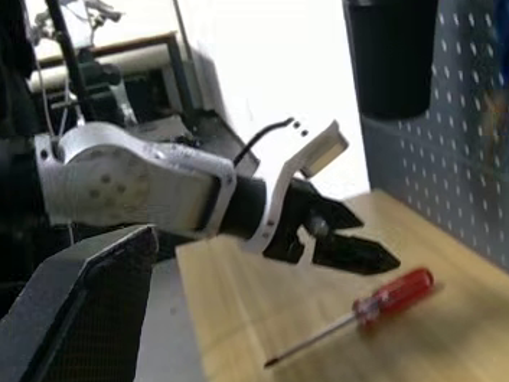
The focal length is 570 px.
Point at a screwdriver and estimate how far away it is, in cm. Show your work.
Location: (390, 299)
Endpoints: (264, 365), (433, 276)
Apparent span = √((433 − 264)² + (365 − 276)²) = 191 px
True span ≈ 18.0 cm
Distance from the camera = focal length × true span / apparent span = 570 × 18.0 / 191 = 53.7 cm
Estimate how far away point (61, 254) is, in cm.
8.1
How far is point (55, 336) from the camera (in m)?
0.065
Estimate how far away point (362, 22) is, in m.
0.457
